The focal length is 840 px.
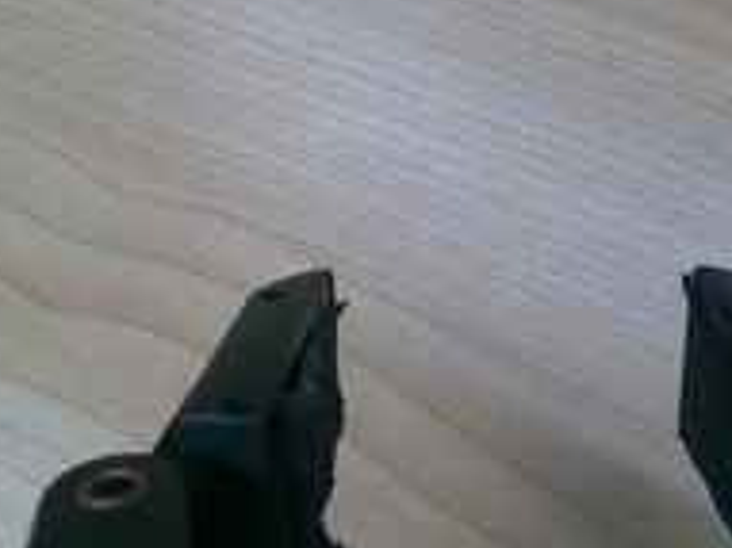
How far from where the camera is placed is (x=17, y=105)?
0.635ft

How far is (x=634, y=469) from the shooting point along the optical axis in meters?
0.135

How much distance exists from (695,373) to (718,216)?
63 mm

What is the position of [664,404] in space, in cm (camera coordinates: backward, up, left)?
(-13.7, -2.2, -5.1)

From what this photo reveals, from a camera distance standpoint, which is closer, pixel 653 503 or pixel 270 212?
pixel 653 503

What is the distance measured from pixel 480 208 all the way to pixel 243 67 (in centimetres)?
6.3

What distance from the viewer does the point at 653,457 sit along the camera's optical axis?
135 mm

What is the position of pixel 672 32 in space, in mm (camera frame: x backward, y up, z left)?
(-164, 49, -62)

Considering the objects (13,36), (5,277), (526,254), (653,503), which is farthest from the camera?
(13,36)

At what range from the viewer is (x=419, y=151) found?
6.55 inches

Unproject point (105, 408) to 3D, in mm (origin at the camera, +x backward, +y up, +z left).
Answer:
(-161, -25, 48)

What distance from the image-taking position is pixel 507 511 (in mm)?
137

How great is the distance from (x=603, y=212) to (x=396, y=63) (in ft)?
0.180

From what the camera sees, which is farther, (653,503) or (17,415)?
(17,415)

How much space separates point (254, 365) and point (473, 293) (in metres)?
0.079

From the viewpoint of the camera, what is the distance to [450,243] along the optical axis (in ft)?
0.516

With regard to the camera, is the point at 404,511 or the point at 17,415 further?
the point at 17,415

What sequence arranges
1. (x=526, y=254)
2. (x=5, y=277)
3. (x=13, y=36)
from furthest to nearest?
(x=13, y=36) > (x=5, y=277) > (x=526, y=254)

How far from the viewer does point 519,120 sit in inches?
6.44

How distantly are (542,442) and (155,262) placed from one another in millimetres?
84

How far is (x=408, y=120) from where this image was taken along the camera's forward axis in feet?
0.555

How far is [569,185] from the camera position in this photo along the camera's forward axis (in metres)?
0.156

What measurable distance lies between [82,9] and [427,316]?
0.374 ft
